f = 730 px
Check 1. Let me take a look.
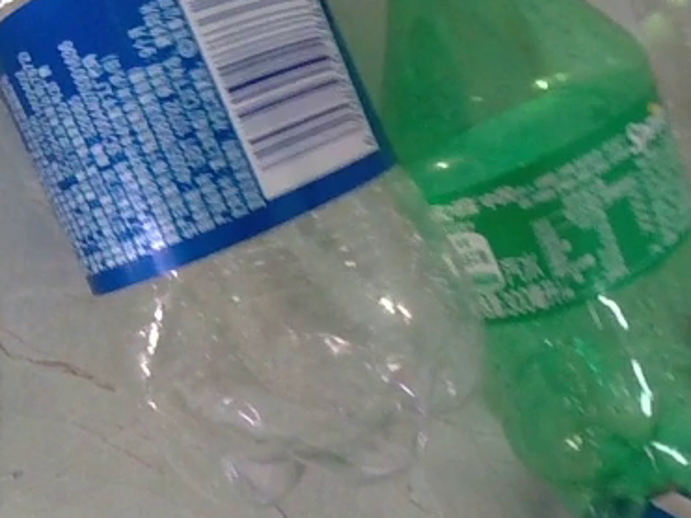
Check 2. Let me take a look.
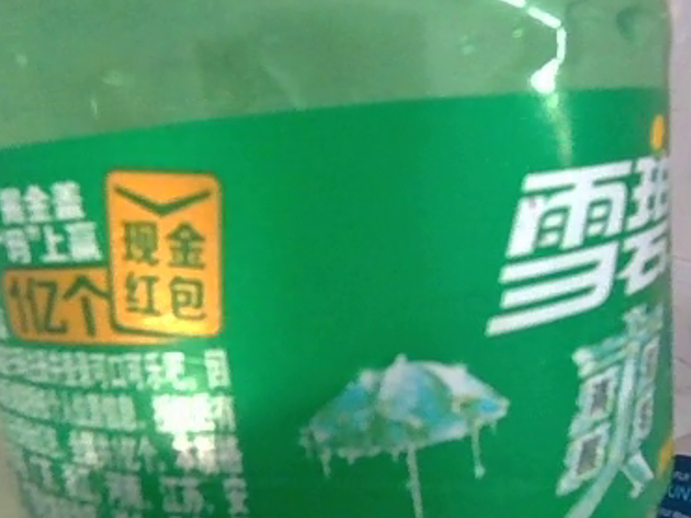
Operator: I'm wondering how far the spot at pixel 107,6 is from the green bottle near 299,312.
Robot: around 2.5 cm
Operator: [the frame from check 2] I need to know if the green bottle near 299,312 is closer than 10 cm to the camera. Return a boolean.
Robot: true
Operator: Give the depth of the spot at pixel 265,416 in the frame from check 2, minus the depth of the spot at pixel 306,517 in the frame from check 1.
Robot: -12.0 cm
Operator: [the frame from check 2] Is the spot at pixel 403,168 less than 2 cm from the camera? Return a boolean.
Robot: false
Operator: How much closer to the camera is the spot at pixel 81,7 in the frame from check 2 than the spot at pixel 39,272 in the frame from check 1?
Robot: 8.9 cm
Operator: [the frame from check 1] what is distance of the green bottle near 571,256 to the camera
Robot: around 13.8 cm
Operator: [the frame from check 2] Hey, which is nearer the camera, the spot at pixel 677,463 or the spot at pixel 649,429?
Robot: the spot at pixel 649,429
